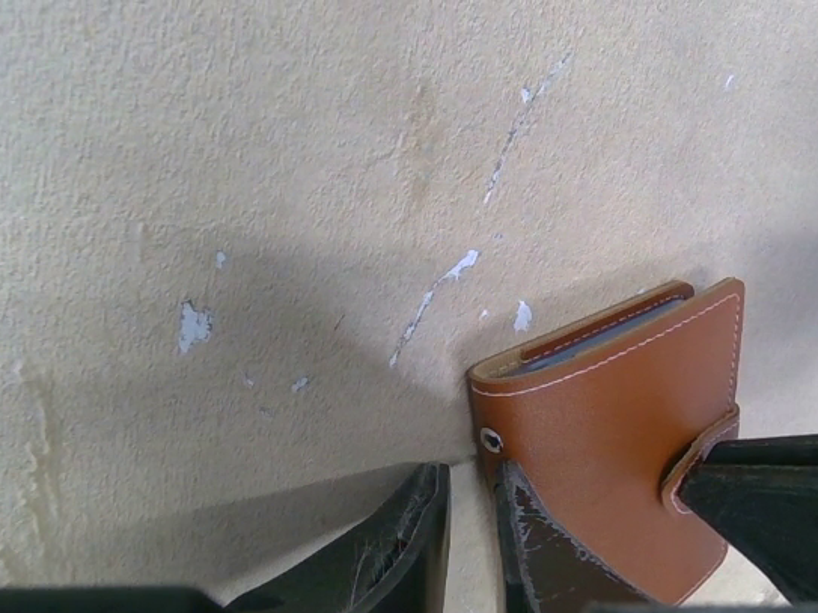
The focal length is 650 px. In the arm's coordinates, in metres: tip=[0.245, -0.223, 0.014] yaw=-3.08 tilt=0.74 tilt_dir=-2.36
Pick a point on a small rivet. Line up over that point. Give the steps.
Small rivet: pixel (491, 439)
Where the gripper would land: (451, 462)
Offset right in the picture: about 0.006 m
Offset up in the picture: about 0.008 m
Picture right, in the arm's axes = (cos(yaw), sin(yaw)) = (cos(-3.08), sin(-3.08)) = (-0.998, -0.062)
Picture up, in the arm's axes = (-sin(yaw), cos(yaw)) = (0.062, -0.998)
Move = offset right * picture right + offset up * picture up = 0.006 * (-0.998, -0.062) + 0.008 * (0.062, -0.998) = (-0.005, -0.008) m
New position = tip + move = (0.245, -0.223) + (-0.005, -0.008) = (0.240, -0.231) m
Length of the move = sqrt((-0.005)^2 + (-0.008)^2) = 0.009 m
Lined up before moving (within 0.02 m)? 0.009 < 0.02, so yes
